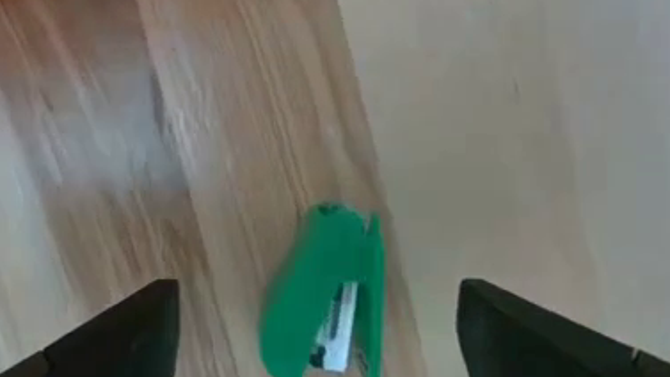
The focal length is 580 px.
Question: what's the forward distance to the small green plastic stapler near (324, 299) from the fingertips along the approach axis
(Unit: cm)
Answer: 1.2

